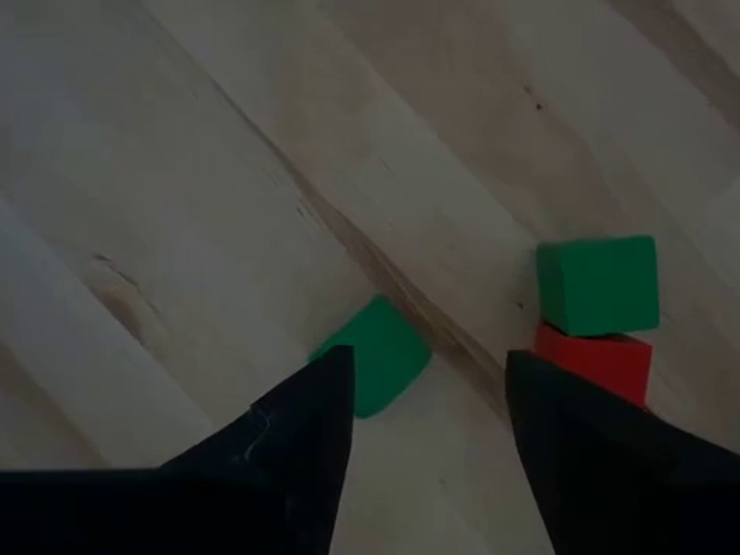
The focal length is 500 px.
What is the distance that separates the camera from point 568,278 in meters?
0.158

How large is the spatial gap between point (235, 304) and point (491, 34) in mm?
139

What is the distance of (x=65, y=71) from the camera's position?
196mm

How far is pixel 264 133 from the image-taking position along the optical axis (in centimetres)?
19.2

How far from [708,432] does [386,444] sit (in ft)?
0.405

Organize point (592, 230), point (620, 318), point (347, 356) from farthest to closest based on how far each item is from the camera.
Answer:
point (592, 230) → point (620, 318) → point (347, 356)

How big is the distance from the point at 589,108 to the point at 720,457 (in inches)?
6.00

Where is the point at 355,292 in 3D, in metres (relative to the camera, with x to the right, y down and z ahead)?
(-0.005, 0.006, 0.193)

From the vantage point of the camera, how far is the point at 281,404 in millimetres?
77

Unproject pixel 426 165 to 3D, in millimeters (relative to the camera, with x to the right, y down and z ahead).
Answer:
(21, -42, 188)

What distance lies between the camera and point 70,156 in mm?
199

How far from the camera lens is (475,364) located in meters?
0.191

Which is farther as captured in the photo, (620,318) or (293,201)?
(293,201)

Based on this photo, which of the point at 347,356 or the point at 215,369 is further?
the point at 215,369

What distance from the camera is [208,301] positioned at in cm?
19.8

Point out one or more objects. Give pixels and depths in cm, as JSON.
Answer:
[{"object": "green block", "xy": [376, 353], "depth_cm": 17.6}]

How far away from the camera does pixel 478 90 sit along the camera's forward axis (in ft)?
0.605

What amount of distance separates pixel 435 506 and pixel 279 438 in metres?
0.152
